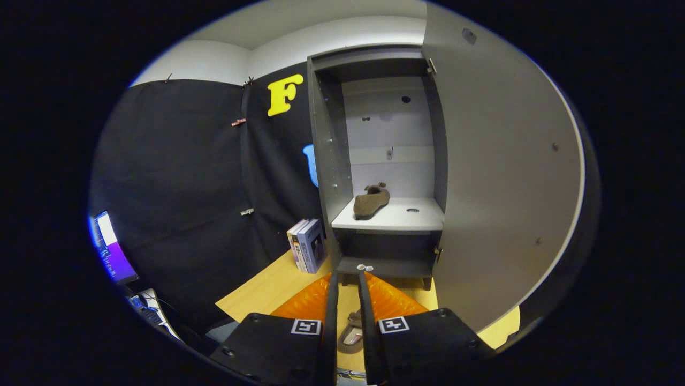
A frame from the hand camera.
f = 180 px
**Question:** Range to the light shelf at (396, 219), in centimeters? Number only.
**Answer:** 49.0

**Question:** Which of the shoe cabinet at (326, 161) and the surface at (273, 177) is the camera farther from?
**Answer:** surface at (273, 177)

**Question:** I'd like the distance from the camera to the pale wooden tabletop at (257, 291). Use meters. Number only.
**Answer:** 0.556

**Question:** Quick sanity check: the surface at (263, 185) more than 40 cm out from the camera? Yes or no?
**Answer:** yes

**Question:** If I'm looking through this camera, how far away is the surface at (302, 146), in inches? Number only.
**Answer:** 33.3

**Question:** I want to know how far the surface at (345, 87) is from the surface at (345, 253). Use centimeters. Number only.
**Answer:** 78.0

